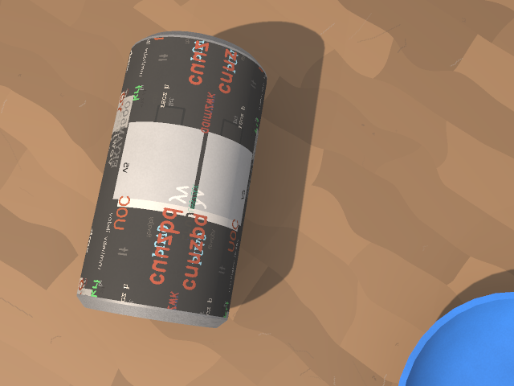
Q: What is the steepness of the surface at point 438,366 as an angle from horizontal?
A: 34 degrees
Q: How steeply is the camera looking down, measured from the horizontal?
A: 78 degrees
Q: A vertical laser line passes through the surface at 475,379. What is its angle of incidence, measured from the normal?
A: 0 degrees
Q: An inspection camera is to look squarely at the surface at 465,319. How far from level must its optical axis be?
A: 39 degrees
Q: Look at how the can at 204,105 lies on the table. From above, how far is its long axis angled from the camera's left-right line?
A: 81 degrees
